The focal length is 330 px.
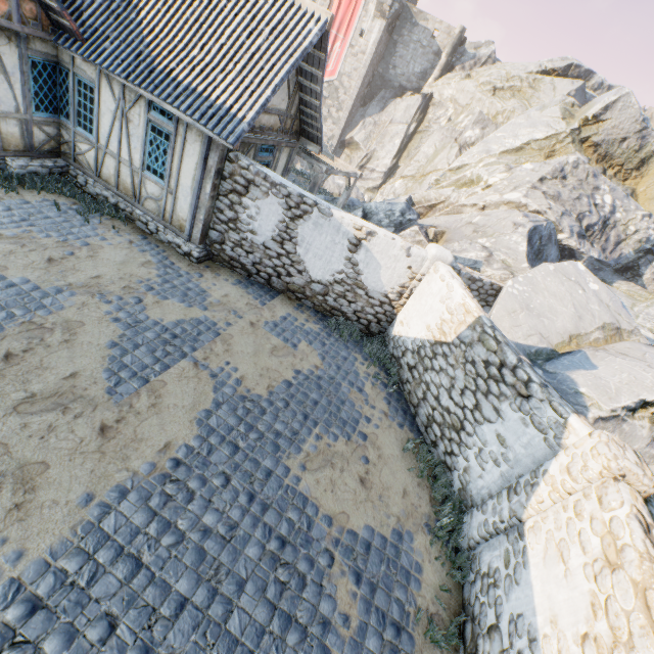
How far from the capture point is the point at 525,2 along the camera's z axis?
7056 cm

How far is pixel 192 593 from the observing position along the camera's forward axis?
4.02 metres

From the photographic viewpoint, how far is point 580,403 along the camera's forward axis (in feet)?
18.9

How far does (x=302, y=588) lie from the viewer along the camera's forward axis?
4.55 m

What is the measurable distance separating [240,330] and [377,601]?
579 centimetres

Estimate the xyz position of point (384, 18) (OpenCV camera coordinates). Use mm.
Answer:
(5562, -29679, 31500)

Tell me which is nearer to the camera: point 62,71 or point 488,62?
point 62,71

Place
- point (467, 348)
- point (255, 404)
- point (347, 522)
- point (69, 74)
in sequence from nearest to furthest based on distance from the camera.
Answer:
point (347, 522) < point (255, 404) < point (467, 348) < point (69, 74)

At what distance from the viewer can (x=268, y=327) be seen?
848 cm

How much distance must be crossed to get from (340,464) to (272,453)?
4.51 ft

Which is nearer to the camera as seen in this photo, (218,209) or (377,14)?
(218,209)

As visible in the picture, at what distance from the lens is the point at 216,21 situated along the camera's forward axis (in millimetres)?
7633

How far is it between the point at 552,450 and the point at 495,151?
24.8 m

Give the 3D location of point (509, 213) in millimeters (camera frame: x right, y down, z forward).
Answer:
(7805, -4875, 13992)

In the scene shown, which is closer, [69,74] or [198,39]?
[198,39]

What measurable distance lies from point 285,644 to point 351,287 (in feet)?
24.8

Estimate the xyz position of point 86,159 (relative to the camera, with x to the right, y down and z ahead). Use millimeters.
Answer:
(-6888, -4782, 9359)

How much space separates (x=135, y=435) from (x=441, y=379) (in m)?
6.28

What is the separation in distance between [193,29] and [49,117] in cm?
476

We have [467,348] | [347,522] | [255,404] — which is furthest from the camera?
[467,348]

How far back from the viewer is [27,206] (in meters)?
8.05

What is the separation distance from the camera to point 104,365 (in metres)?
5.79

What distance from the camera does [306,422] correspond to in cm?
671
